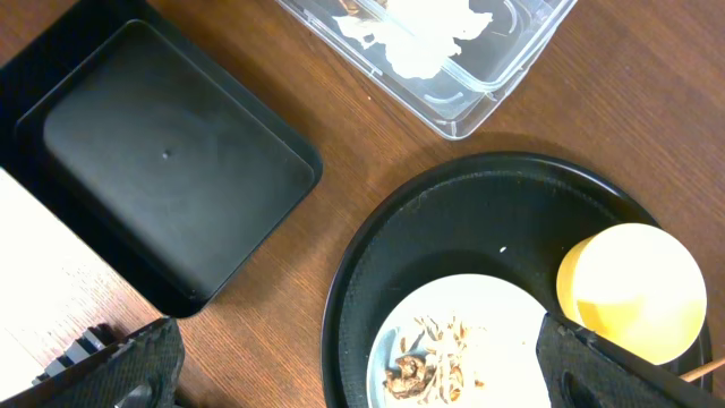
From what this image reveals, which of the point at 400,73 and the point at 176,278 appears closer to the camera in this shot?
the point at 176,278

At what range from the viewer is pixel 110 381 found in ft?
0.23

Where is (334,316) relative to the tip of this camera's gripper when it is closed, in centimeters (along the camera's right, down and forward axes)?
(-2.5, 6.9, 24.3)

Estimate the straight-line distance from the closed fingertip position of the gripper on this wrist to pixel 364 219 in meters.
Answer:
0.26

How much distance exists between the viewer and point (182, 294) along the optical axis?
1.093 ft

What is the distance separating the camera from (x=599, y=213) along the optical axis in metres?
0.37

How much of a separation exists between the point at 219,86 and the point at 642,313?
46.0 centimetres

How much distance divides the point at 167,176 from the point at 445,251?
0.905 feet

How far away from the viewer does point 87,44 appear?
1.149ft

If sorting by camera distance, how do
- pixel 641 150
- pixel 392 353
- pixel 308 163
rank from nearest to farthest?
pixel 392 353, pixel 308 163, pixel 641 150

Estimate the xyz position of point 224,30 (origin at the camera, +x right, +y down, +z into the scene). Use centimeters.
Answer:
(-14.2, -17.9, 37.4)

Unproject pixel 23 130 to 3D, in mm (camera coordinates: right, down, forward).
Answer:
(-322, -70, 344)

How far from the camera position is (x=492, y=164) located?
36.3 cm

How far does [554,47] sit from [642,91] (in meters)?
0.11

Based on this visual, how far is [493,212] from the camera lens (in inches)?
14.37

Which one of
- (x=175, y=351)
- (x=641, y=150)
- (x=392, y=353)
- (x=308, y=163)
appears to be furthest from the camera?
(x=641, y=150)

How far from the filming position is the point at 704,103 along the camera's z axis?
0.40 meters

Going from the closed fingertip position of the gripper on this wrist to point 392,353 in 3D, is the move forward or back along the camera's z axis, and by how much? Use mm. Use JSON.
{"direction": "forward", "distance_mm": 238}

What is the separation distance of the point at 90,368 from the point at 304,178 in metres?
0.29

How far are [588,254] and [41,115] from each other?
20.56 inches

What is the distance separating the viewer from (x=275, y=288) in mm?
344

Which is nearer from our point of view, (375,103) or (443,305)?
(443,305)

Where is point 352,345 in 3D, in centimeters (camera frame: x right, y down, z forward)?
(-1.0, 13.0, 34.0)

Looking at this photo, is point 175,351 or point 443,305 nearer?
point 175,351

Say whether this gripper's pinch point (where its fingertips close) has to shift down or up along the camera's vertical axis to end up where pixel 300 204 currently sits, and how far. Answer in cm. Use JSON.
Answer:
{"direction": "up", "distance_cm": 3.4}

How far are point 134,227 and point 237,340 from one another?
14.2 centimetres

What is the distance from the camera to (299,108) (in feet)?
1.21
